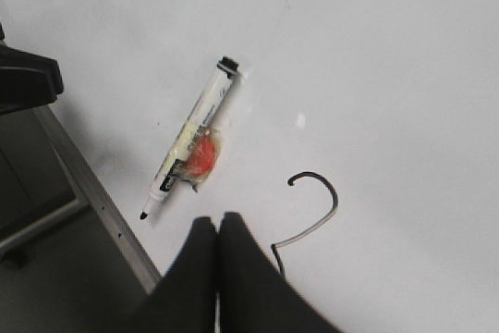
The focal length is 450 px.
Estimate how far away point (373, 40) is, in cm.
27.4
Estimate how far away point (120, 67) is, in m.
0.432
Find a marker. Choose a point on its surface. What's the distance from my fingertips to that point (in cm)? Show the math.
Where the fingertips would meet: pixel (221, 249), depth ≈ 11.7 cm
Marker: pixel (216, 90), depth ≈ 32.8 cm
Forward = object depth - fingertip depth = 32.8 - 11.7 = 21.1 cm
Right of the fingertips ≈ -0.2 cm
Down from the fingertips ≈ -5.8 cm
Straight-line distance = √(forward² + right² + down²) = √(21.1² + (-0.2)² + (-5.8)²) = 21.9 cm
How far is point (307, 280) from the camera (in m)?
0.278
